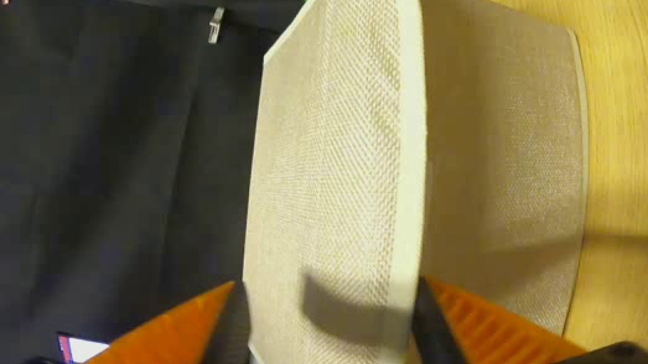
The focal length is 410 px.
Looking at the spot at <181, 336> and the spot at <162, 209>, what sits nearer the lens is the spot at <181, 336>.
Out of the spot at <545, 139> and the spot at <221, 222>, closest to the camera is the spot at <545, 139>.
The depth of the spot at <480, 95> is 7.3 inches.
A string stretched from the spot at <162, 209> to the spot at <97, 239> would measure 8.4 inches.
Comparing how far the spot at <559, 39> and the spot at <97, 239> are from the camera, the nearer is the spot at <559, 39>.
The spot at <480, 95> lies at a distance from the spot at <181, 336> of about 6.9 inches.
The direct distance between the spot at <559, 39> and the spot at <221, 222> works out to 37.2 inches.
